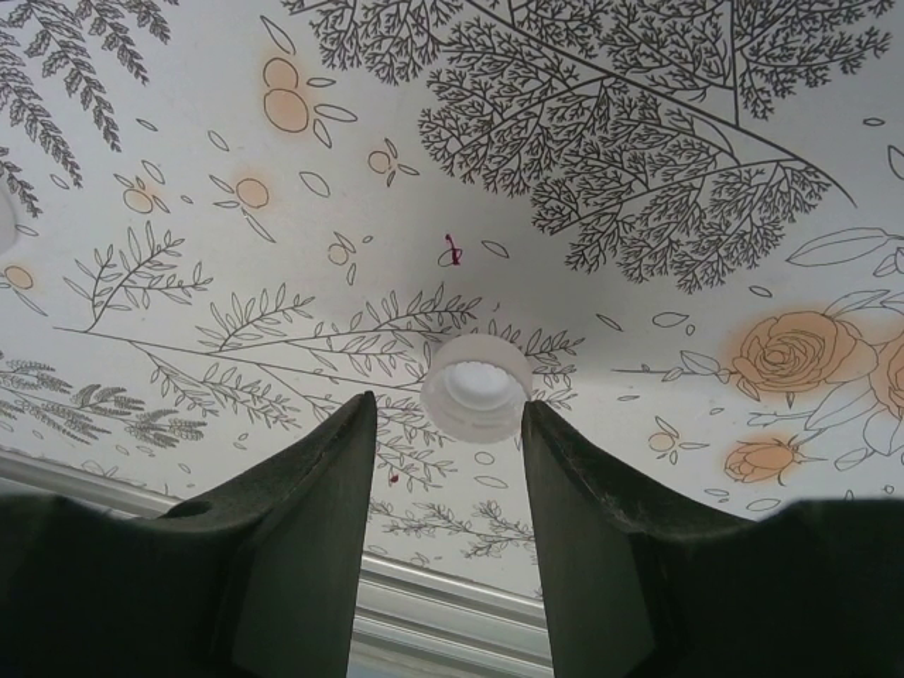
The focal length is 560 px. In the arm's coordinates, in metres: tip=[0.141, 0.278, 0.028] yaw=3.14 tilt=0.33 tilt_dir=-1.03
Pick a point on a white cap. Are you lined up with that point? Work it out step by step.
White cap: at (478, 386)
Where the gripper would land: (453, 390)
Gap right in the picture: about 0.007 m
Gap up in the picture: about 0.001 m
Picture right, in the arm's axes = (cos(yaw), sin(yaw)) = (cos(3.14), sin(3.14)) = (-1.000, 0.002)
Picture up, in the arm's axes = (-sin(yaw), cos(yaw)) = (-0.002, -1.000)
Move = gap right * picture right + gap up * picture up = 0.007 * (-1.000, 0.002) + 0.001 * (-0.002, -1.000) = (-0.007, -0.001) m
New position = tip + move = (0.141, 0.278) + (-0.007, -0.001) = (0.134, 0.277) m
Length of the move = sqrt((-0.007)^2 + (-0.001)^2) = 0.007 m
Lined up (within 0.02 m)? 0.007 < 0.02, so yes
